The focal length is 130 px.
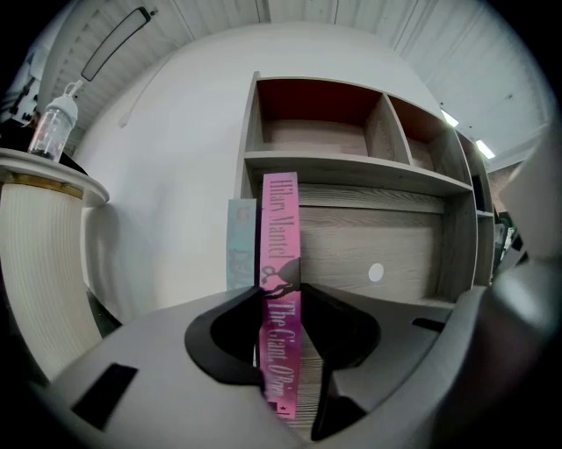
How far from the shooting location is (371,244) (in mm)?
295

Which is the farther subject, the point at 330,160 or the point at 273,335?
the point at 330,160

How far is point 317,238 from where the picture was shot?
12.00 inches

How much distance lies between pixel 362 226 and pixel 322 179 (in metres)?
0.156

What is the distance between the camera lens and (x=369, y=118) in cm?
27.0

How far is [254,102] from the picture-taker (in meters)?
0.211

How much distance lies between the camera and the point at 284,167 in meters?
0.222

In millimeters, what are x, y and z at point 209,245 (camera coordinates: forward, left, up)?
(327, 190, -64)

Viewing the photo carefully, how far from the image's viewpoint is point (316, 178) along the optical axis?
267 millimetres

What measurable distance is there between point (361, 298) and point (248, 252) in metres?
0.114

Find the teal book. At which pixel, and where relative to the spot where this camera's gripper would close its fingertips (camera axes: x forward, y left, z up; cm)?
(239, 250), offset (3.3, 5.4, 2.2)

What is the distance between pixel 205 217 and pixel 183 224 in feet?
0.268

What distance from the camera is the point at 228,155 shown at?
339 millimetres

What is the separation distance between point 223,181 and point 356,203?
0.346 m

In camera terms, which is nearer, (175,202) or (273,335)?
(273,335)

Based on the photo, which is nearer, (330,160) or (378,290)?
(330,160)

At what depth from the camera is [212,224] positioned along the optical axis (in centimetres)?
33.0

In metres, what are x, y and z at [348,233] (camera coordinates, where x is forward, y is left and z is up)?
(0.301, -0.164, -0.028)
